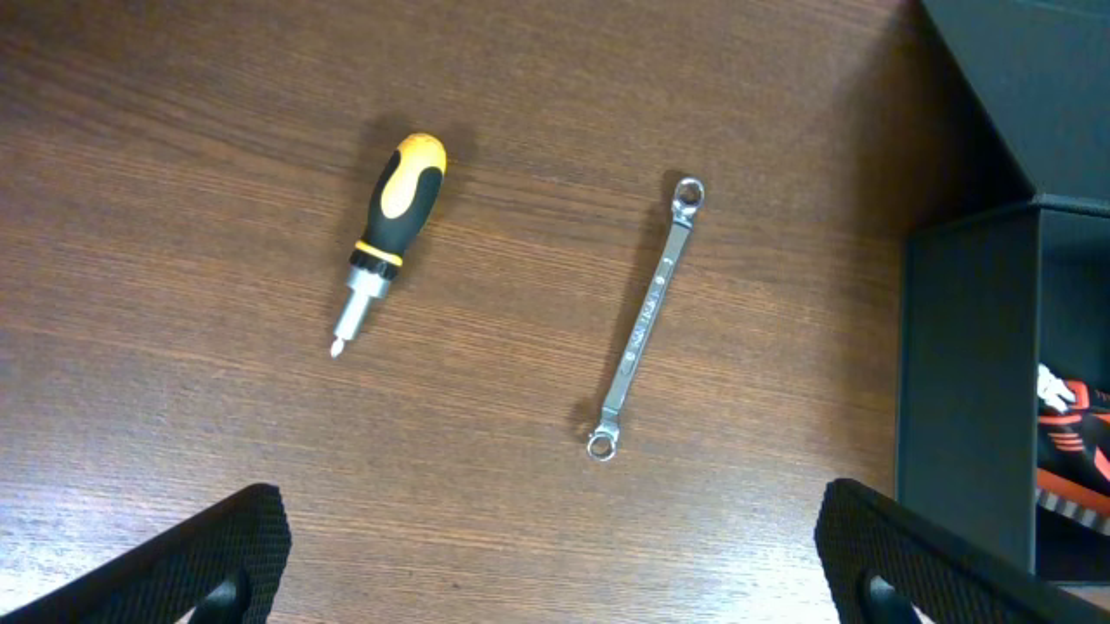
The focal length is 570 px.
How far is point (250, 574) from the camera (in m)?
0.084
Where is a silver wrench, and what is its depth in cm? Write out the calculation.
Position in the image: (687, 200)
Endpoints: (598, 458), (694, 179)
Size in the image = sqrt((694 - 598)^2 + (458 - 179)^2) = 295 px
Actual size: about 16.8 cm
Depth = focal length * actual size / size in the image = 570 * 16.8 / 295 = 32.5 cm
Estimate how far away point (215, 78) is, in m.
0.290
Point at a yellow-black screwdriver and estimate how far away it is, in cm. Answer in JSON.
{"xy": [410, 181], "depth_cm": 27.2}
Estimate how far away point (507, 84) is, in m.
0.315
